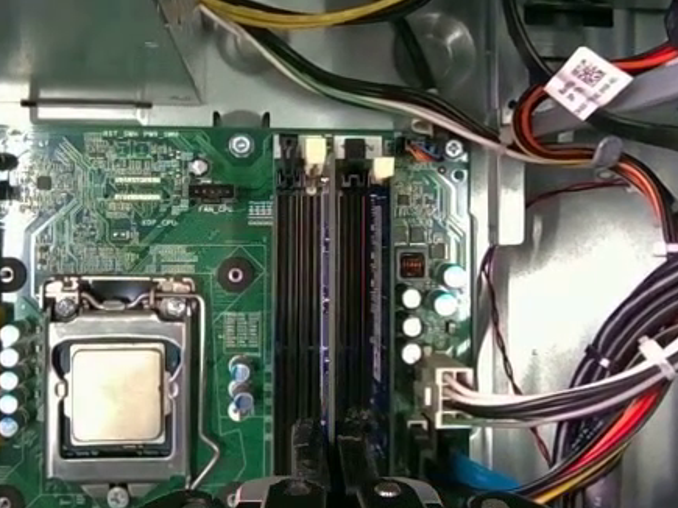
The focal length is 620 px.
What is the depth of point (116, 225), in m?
0.206
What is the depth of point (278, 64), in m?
0.203
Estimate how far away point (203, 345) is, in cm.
20.4
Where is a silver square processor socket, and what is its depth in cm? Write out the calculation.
Location: (116, 379)
Opposite edges: (116, 343), (116, 444)
Apparent span = 444 − 343 = 101 px
Real span ≈ 3.3 cm
Depth = focal length × real span ÷ apparent span = 620 × 3.3 ÷ 101 = 20.3 cm
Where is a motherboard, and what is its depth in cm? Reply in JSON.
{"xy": [64, 324], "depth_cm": 19.9}
